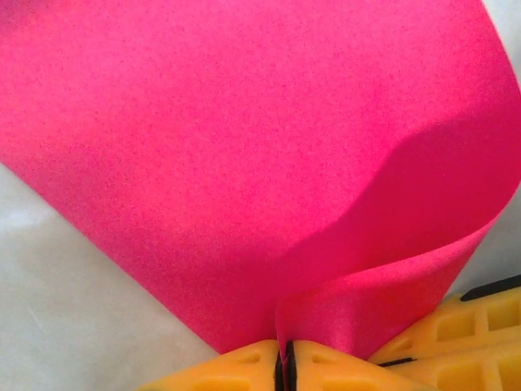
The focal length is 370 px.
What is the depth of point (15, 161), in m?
0.07
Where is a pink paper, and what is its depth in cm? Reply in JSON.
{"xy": [296, 165], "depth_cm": 8.3}
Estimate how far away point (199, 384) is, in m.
0.07
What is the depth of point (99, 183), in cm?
7.0
